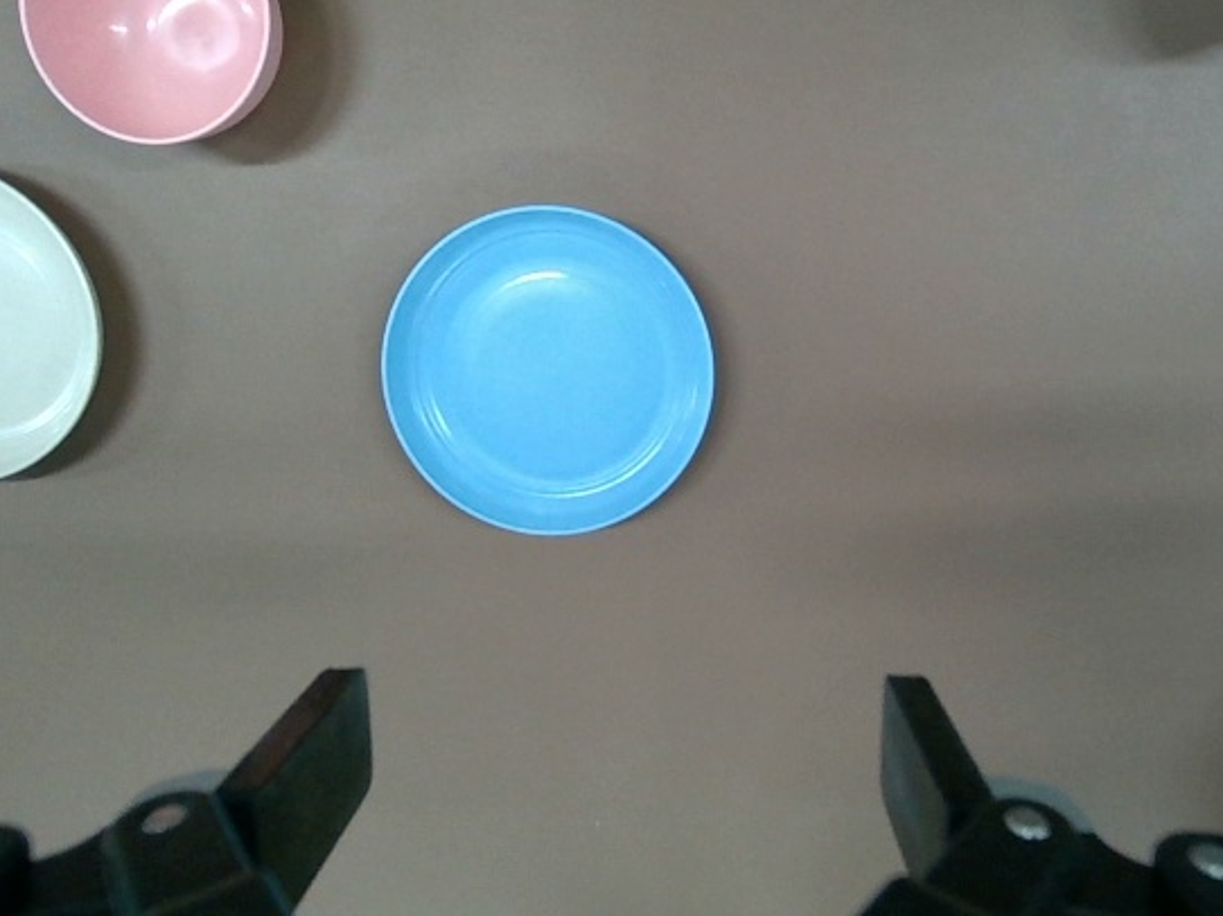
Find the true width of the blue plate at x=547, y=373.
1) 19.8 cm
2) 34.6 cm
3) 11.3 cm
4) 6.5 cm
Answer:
1
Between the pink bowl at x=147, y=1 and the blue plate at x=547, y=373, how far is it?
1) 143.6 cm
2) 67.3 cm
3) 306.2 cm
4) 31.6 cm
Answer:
4
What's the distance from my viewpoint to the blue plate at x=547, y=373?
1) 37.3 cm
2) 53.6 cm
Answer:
2
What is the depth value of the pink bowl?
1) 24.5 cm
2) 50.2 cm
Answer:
2
